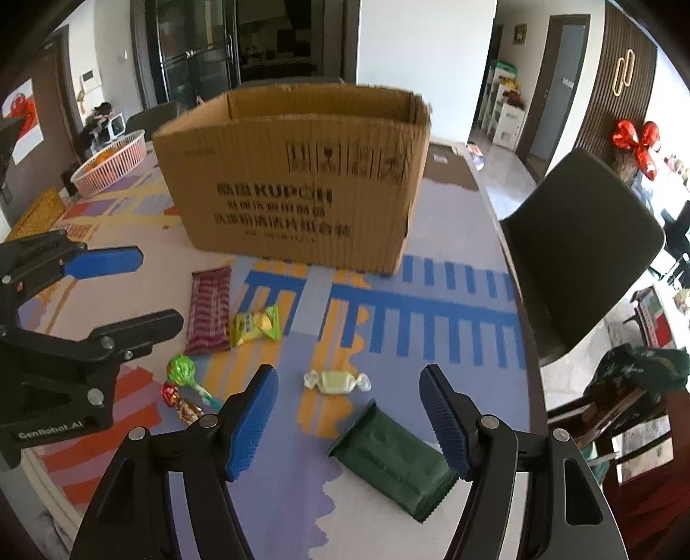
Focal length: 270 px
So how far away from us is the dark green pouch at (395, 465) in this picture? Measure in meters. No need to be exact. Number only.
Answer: 0.15
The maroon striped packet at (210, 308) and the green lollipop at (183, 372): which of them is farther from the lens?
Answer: maroon striped packet
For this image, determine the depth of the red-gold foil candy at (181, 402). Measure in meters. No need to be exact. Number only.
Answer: 0.16
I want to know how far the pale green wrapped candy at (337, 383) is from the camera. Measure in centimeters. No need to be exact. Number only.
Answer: 19
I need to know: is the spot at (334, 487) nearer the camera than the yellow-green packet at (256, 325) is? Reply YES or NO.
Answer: YES
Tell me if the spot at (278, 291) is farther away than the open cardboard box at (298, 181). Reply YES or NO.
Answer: YES
